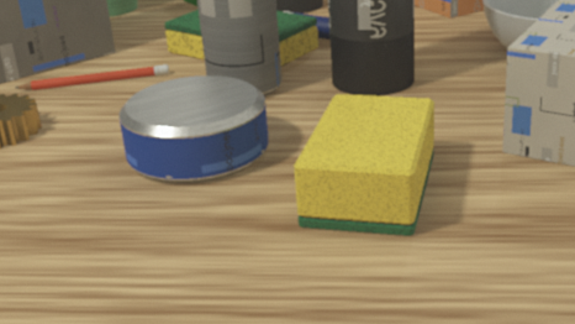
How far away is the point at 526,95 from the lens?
0.443m

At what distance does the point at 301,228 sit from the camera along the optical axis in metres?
0.411

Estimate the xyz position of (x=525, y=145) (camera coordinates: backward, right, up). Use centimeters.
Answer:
(-45.7, 13.7, 0.9)

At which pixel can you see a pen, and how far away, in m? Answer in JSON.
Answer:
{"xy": [95, 78], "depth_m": 0.610}

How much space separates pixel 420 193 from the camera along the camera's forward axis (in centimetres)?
41.0

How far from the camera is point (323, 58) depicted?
0.630m

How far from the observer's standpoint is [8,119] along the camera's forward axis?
518 mm

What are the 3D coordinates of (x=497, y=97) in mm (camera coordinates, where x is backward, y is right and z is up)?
(-541, 143, 44)

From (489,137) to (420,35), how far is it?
20.2 centimetres

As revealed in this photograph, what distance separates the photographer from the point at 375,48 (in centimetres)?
54.0

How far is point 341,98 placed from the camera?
46.3 centimetres

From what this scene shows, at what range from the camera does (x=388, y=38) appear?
0.538 m
